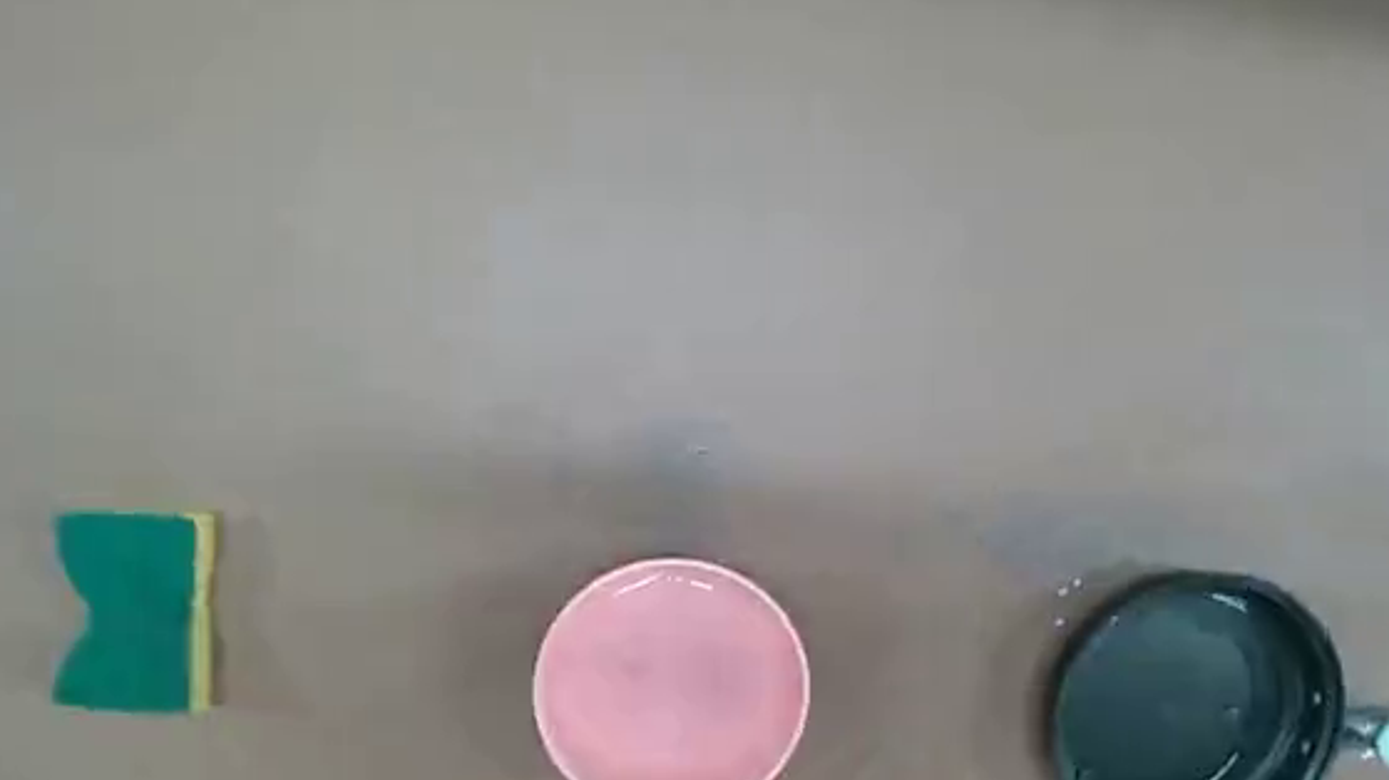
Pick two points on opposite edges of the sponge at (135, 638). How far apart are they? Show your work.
True size ≈ 10.6 cm
Edge pixels: (134, 711), (137, 512)
Size in pixels = √((137 − 134)² + (711 − 512)²) = 199 px
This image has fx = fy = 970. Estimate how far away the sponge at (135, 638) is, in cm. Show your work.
Depth = focal length × true size / size in pixels = 970 × 10.6 / 199 = 51.7 cm
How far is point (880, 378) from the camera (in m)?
0.500
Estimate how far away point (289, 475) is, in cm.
49.4
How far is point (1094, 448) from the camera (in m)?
0.511
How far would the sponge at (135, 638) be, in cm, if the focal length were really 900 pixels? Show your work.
Depth = focal length × true size / size in pixels = 900 × 10.6 / 199 = 47.9 cm
